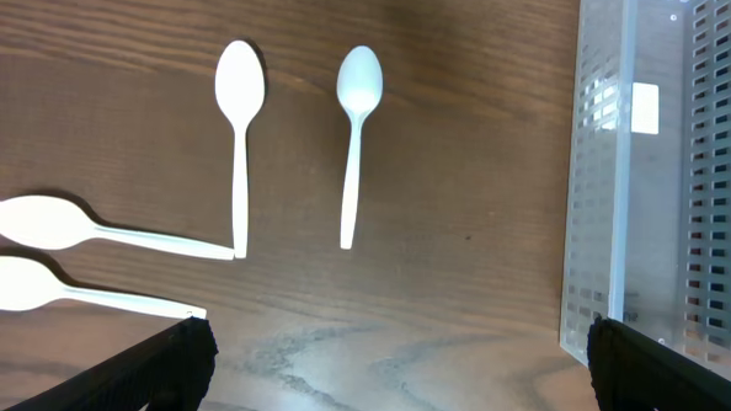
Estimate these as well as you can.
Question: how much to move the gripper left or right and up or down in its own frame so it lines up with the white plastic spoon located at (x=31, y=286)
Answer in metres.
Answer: Left by 0.267 metres and down by 0.112 metres.

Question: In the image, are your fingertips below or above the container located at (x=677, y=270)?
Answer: Below.

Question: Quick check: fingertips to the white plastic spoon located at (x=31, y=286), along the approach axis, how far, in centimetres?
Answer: Around 16.0 centimetres.

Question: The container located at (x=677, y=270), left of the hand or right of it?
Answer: Right.

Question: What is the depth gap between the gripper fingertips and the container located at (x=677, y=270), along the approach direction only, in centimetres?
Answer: Around 21.2 centimetres.

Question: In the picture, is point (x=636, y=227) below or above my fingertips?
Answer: Above.

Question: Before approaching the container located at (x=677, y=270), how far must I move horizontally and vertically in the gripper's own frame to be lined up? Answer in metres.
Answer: Right by 0.244 metres and down by 0.135 metres.

